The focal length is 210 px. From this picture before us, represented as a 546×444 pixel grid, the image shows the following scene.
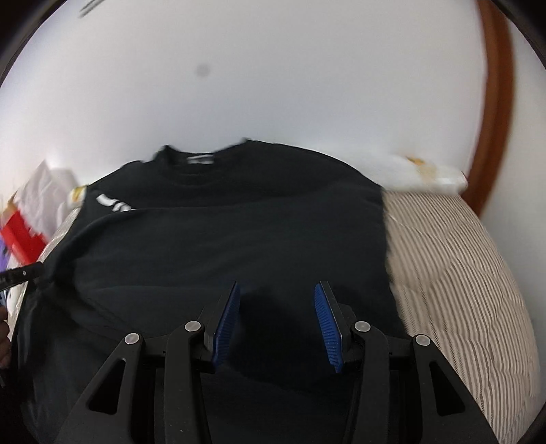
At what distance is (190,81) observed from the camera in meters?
0.26

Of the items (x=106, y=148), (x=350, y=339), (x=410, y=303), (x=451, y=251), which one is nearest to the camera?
(x=350, y=339)

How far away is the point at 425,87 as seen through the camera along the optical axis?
233 millimetres

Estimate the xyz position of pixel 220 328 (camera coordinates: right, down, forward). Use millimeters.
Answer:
(-23, 39, 78)

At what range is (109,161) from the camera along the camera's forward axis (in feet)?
1.12

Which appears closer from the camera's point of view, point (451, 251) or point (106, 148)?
point (451, 251)

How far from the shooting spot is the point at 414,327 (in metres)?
0.16

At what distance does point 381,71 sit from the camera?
9.15 inches

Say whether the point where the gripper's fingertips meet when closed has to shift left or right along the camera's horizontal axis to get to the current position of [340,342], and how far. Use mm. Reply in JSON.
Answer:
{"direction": "right", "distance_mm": 23}

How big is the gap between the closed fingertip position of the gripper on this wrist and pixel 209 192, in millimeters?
221

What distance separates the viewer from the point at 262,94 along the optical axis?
0.28 m

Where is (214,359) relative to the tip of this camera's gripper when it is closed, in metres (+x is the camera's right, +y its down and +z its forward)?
(-0.024, 0.010, -0.065)

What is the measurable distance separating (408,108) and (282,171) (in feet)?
0.85

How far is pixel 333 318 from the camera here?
0.277 ft

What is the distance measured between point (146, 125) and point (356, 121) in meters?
0.38

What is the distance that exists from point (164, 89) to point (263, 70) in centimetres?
17.1

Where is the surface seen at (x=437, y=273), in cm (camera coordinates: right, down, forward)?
(19.5, 5.0, 19.9)

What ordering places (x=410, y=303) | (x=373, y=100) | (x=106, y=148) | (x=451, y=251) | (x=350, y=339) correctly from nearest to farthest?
1. (x=350, y=339)
2. (x=410, y=303)
3. (x=451, y=251)
4. (x=373, y=100)
5. (x=106, y=148)

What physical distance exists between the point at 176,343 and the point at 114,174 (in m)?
0.43

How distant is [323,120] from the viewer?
0.30 meters

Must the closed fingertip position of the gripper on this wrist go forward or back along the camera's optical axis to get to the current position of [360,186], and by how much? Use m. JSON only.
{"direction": "forward", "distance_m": 0.155}

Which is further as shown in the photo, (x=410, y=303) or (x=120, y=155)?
(x=120, y=155)

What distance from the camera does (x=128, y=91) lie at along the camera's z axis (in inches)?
9.78

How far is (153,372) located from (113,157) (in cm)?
46.9

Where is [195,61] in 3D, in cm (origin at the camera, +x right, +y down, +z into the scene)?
(-13.1, -27.1, 23.3)

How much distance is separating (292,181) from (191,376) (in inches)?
10.91
